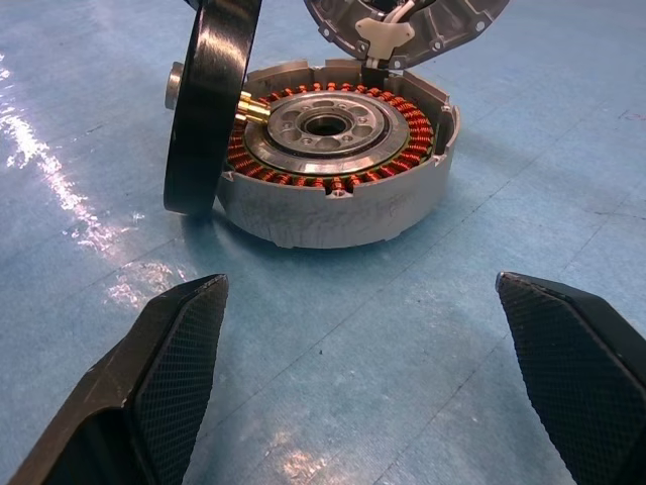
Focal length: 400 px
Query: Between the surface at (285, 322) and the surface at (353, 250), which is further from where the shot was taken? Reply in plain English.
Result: Comparing the surface at (353, 250) with the surface at (285, 322), the object at greater depth is the surface at (353, 250).
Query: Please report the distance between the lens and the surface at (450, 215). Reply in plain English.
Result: The surface at (450, 215) sits 15.7cm from the camera.
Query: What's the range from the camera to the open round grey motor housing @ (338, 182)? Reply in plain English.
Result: The camera is separated from the open round grey motor housing @ (338, 182) by 12.6cm.
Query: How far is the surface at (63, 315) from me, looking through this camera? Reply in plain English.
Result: The range from the camera to the surface at (63, 315) is 12.8cm.
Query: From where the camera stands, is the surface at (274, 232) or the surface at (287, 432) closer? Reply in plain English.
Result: Weighing the surface at (274, 232) against the surface at (287, 432) for camera distance, the nearer is the surface at (287, 432).
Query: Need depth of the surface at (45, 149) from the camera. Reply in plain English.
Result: The image puts the surface at (45, 149) at a depth of 19.7cm.
